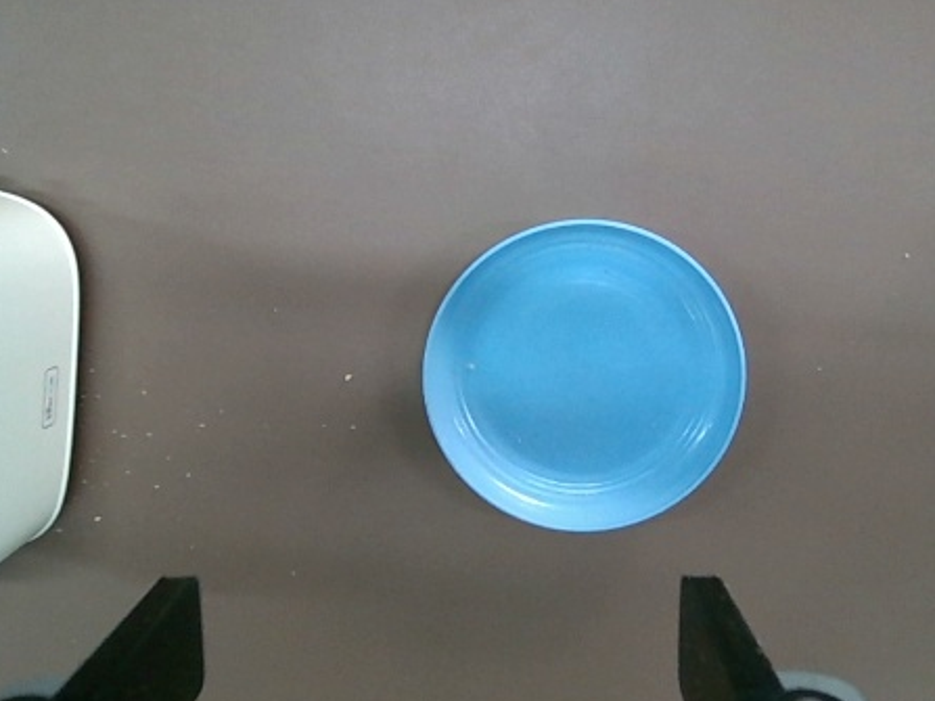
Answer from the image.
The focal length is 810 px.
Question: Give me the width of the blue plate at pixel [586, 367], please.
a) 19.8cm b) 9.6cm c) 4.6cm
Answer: a

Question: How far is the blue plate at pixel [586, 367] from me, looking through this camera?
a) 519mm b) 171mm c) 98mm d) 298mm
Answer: a

